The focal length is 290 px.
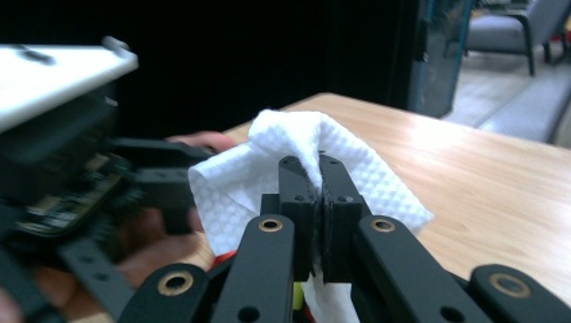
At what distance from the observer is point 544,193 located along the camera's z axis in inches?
13.21

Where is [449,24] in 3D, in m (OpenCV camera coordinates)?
(0.861, -0.714, 1.518)

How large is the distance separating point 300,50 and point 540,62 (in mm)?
2853

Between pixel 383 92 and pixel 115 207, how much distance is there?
1.454 m

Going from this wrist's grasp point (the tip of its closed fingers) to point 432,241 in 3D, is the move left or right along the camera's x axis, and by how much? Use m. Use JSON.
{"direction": "right", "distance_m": 0.140}

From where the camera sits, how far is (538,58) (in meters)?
2.899

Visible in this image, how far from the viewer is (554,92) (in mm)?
2172

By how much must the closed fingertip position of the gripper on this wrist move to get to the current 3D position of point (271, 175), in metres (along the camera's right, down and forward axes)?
(-0.014, -0.001, 0.001)

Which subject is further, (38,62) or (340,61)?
(340,61)

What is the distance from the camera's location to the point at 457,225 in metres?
0.306

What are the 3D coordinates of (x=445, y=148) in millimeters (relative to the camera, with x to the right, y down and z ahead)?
(243, -19, 440)

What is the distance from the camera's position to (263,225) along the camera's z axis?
69 mm

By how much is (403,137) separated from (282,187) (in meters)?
0.444

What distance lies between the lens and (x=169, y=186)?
147mm

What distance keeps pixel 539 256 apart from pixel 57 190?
14.32 inches

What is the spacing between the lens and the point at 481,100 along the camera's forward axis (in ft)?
7.153

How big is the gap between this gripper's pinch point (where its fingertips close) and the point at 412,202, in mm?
44

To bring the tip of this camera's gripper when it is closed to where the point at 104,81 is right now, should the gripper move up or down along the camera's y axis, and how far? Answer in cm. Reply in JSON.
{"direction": "up", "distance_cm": 3.7}

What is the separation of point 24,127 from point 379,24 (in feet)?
4.655

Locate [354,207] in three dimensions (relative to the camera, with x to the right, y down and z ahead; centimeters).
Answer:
(1.8, 1.2, 7.4)

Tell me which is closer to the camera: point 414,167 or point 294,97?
point 414,167

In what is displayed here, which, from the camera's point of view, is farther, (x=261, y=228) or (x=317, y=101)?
(x=317, y=101)

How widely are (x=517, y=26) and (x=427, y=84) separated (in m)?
1.613

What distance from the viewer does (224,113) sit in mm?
1223

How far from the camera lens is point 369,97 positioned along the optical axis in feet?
4.807

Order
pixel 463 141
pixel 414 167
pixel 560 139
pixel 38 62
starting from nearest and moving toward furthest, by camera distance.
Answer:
pixel 38 62
pixel 414 167
pixel 463 141
pixel 560 139

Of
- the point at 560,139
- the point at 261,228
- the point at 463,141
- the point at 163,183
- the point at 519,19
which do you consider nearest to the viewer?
the point at 261,228
